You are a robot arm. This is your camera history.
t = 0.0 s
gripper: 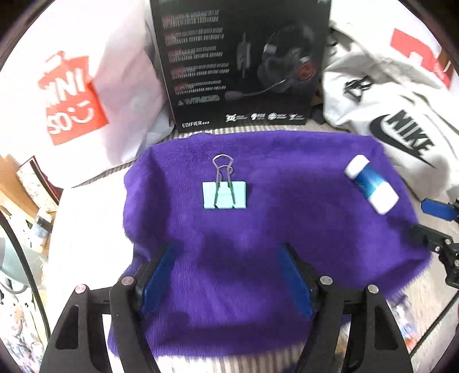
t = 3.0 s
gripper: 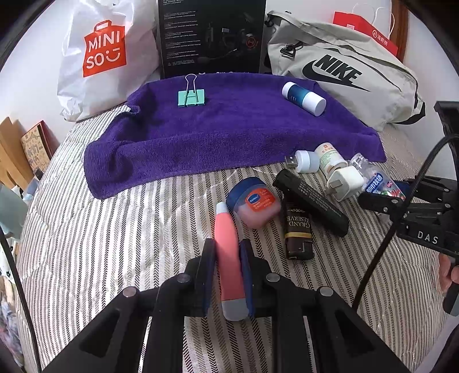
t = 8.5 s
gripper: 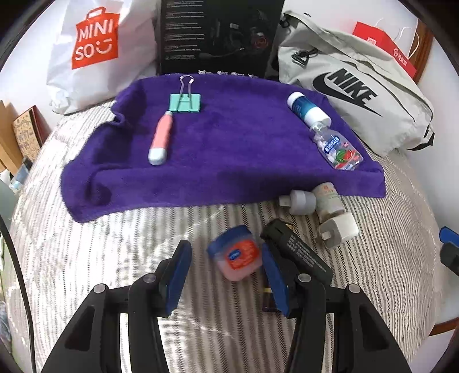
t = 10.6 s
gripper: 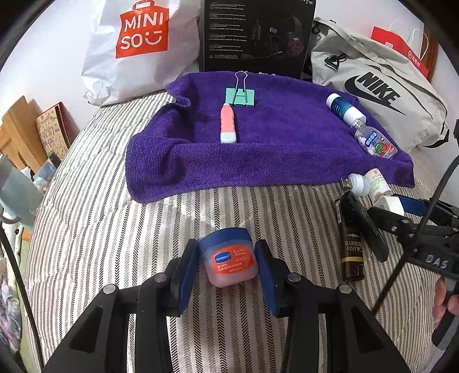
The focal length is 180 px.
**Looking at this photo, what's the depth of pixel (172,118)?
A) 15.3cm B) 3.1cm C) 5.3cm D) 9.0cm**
A

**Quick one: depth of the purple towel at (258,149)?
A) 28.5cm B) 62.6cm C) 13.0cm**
C

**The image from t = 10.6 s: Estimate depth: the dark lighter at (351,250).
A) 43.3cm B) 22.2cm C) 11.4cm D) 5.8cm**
C

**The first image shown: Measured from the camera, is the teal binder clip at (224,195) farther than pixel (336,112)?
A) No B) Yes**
A

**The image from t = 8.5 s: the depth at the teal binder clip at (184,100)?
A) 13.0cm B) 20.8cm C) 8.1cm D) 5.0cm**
B

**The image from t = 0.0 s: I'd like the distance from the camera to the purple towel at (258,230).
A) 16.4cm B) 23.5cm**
A

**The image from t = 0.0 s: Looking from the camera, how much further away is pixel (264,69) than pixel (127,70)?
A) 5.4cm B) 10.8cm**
A

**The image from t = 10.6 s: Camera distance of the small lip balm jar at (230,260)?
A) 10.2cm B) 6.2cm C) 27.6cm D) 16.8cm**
A

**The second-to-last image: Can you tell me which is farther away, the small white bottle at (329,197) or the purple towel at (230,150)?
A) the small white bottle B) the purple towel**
B

